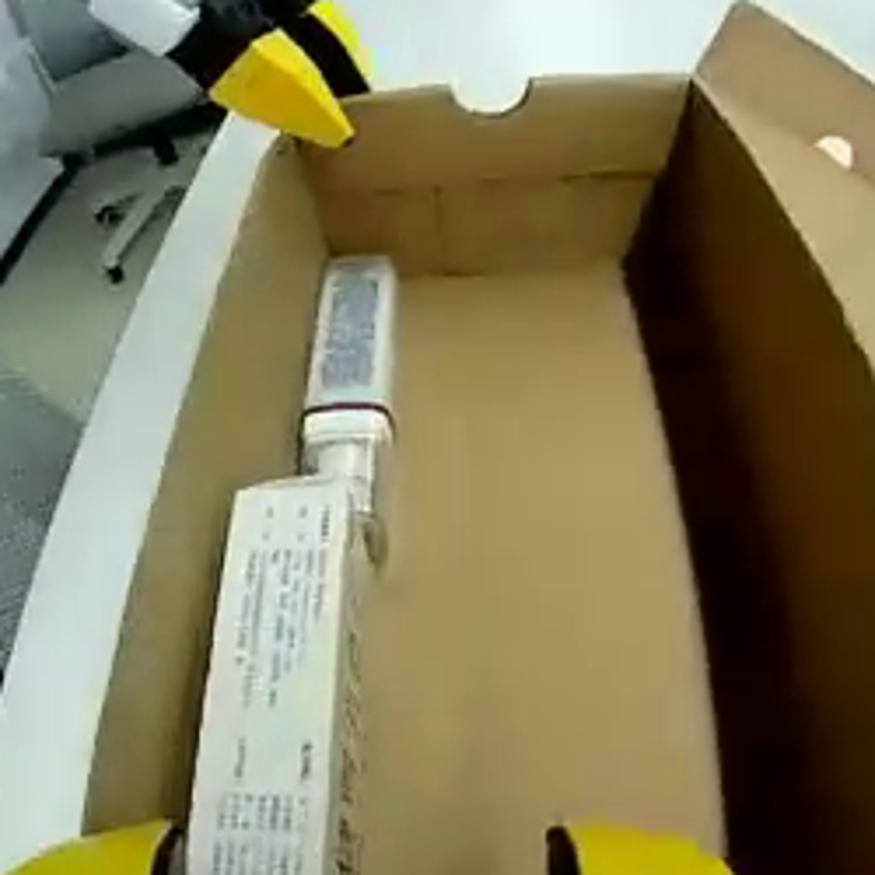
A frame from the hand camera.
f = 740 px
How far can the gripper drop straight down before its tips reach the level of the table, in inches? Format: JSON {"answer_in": 2.4}
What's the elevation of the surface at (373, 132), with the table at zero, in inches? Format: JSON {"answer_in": 3.0}
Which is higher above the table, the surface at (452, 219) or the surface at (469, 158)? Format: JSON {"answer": "surface at (469, 158)"}
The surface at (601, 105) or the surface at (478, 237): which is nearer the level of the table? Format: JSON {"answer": "surface at (478, 237)"}
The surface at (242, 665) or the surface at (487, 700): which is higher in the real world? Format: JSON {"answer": "surface at (242, 665)"}
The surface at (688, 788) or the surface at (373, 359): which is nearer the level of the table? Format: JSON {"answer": "surface at (688, 788)"}
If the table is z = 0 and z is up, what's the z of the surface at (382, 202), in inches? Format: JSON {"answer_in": 1.8}
